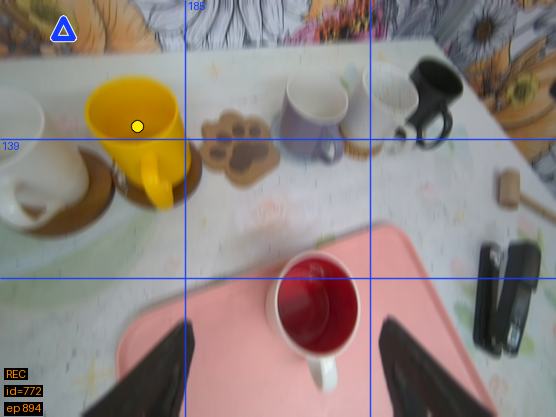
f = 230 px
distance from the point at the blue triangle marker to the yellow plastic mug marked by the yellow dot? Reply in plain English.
As the crow flies, the point at the blue triangle marker to the yellow plastic mug marked by the yellow dot is 24.5cm.
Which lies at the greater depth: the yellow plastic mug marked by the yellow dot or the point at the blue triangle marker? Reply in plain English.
Ranking the yellow plastic mug marked by the yellow dot and the point at the blue triangle marker by depth, the farther comes out as the point at the blue triangle marker.
